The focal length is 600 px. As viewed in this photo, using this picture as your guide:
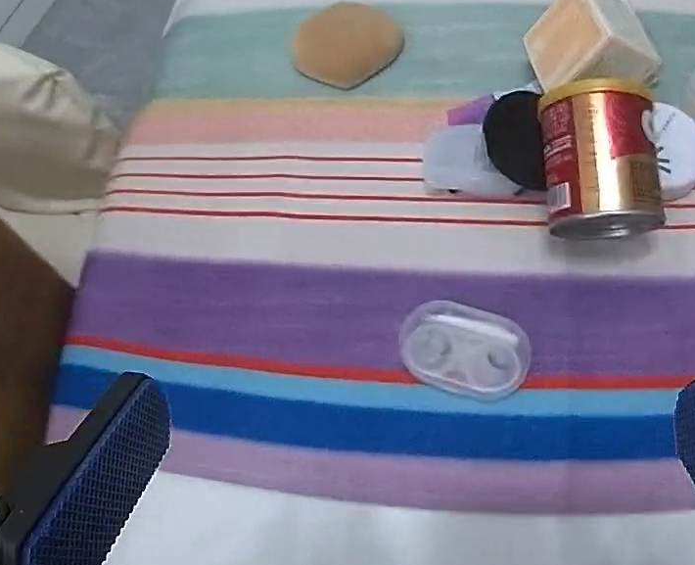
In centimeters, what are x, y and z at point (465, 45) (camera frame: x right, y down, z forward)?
(7.1, -14.4, 34.2)

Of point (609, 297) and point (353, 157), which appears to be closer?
point (609, 297)

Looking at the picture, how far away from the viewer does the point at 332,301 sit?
29.0 centimetres

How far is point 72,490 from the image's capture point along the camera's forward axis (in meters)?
0.079

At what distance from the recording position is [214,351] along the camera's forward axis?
0.290 metres

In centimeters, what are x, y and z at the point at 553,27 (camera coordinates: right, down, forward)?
(10.7, -13.3, 28.2)

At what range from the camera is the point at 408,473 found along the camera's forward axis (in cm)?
25.1

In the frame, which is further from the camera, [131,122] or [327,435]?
[131,122]

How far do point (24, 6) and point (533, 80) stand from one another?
1.321m

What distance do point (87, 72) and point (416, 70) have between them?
99.5 cm

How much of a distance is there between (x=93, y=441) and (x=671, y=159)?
0.937 feet

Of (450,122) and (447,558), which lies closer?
(447,558)

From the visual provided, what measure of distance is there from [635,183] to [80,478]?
0.747ft

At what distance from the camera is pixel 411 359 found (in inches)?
10.36

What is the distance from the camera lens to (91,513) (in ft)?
0.272

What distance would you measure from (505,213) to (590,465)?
5.12 inches

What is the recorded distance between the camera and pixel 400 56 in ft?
1.136

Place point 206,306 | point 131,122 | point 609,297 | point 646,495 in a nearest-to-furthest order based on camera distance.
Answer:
point 646,495 < point 609,297 < point 206,306 < point 131,122

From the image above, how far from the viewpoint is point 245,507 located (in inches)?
10.14

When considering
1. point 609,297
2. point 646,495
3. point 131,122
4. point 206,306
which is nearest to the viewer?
point 646,495

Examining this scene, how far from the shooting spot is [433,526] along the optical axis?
24.0 centimetres

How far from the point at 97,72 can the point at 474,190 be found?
3.443 ft

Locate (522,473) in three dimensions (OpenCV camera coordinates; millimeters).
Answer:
(72, 83, 241)
